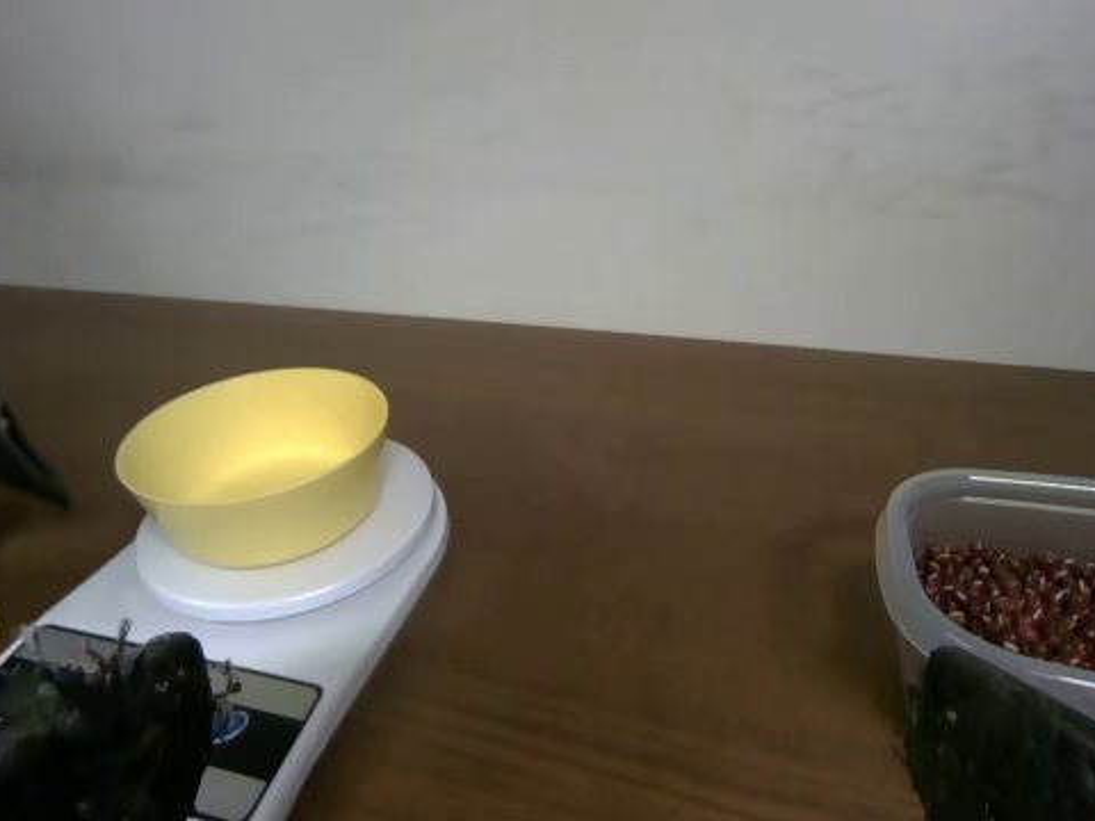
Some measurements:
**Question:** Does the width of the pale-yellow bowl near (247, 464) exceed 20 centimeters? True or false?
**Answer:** False

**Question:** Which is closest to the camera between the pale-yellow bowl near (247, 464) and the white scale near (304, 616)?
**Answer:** The white scale

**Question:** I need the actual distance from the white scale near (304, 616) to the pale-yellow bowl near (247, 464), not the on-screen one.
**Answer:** Roughly 10.8 centimeters

